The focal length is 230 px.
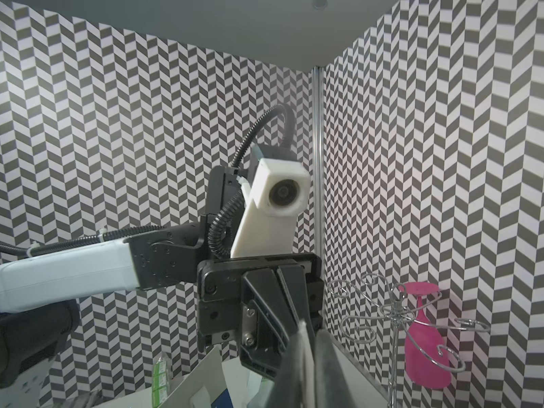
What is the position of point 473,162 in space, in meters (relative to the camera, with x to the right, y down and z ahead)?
(0.351, -0.068, 0.363)

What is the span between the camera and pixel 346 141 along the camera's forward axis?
65.9 centimetres

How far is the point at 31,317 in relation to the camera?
29.0cm

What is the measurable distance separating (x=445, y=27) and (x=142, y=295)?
3.107ft

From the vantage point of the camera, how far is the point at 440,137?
0.412m

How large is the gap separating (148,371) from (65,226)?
454 mm

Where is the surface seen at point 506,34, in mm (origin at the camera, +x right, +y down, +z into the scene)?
(357, -242, 319)

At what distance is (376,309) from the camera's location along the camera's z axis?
0.581 m

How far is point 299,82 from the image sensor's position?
85.4cm

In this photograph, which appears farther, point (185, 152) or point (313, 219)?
point (313, 219)

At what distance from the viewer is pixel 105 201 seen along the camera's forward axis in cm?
67.7

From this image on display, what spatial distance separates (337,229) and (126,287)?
605 millimetres

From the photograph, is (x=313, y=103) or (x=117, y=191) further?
(x=313, y=103)

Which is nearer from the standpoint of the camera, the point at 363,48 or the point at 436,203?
the point at 436,203

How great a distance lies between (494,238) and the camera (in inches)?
13.27

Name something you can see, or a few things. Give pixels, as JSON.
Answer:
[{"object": "wire rack", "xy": [394, 310]}, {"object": "pink glass", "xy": [422, 339]}]

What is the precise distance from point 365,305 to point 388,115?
47.6cm

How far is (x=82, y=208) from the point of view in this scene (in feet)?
2.171
